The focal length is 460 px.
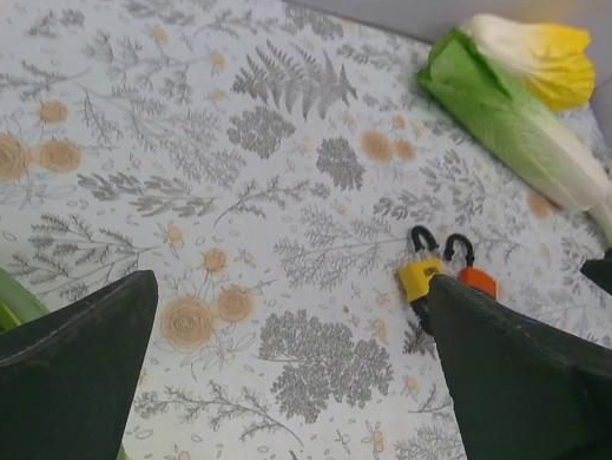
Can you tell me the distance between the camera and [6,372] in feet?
0.24

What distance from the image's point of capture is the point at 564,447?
0.07 metres

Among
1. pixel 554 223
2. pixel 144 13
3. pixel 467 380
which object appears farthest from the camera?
pixel 554 223

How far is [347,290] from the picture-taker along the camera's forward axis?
428 mm

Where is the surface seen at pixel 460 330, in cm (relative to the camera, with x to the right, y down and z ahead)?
(4.0, 2.6, 12.2)

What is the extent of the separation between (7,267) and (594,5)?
773 millimetres

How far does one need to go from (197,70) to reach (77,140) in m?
0.14

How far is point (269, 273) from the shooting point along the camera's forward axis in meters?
0.40

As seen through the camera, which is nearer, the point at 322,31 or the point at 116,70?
the point at 116,70

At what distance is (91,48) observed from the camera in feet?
1.29

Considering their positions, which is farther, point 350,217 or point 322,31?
point 322,31

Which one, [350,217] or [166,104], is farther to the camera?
[350,217]

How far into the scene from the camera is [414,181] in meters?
0.53

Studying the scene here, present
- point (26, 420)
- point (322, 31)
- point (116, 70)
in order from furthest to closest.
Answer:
1. point (322, 31)
2. point (116, 70)
3. point (26, 420)

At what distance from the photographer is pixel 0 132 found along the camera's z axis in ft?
1.09

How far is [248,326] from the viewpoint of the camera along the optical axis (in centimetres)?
37.1

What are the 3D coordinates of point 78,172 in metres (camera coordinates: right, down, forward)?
(-0.175, -0.044, 0.350)

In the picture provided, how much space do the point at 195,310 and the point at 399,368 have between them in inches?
7.68

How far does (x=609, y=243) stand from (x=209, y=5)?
24.62 inches

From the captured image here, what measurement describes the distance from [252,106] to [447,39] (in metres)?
0.28

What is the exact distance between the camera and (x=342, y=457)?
0.37m

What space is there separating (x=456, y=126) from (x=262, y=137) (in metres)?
0.29

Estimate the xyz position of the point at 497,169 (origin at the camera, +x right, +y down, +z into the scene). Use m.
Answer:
(0.251, -0.080, 0.611)
